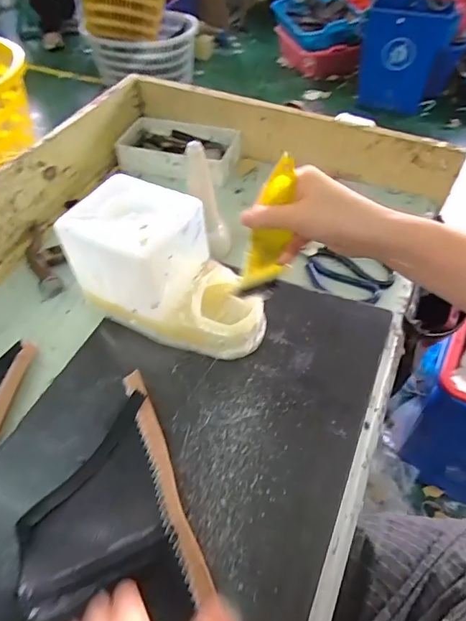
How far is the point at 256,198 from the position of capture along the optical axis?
2.294 ft

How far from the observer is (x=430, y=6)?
90.71 inches

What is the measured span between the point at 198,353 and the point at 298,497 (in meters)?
0.170

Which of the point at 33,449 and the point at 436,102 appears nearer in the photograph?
the point at 33,449

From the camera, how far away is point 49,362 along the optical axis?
504 mm

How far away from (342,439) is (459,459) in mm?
863

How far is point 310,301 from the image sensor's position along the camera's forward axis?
502 millimetres

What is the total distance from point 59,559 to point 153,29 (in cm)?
262.8

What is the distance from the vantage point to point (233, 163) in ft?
2.285

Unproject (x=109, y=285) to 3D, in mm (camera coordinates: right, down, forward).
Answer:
(-125, -25, 441)

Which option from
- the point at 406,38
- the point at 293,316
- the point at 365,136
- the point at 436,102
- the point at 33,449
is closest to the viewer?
the point at 33,449

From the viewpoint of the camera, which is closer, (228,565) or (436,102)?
(228,565)

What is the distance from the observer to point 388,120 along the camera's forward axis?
102.66 inches

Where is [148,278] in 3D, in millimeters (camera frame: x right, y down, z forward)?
(-79, -30, 407)

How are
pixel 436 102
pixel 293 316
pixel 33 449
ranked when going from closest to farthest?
pixel 33 449 → pixel 293 316 → pixel 436 102

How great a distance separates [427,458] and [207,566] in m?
0.962

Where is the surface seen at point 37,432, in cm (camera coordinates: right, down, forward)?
(-18.5, 11.6, 40.9)

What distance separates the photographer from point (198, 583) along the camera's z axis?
310 mm

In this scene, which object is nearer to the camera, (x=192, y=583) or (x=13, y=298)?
(x=192, y=583)

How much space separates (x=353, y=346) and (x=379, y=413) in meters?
0.074

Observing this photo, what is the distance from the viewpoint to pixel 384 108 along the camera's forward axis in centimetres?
252.4

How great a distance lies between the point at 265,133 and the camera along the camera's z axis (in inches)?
28.46

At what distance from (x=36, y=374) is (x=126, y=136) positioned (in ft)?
1.447
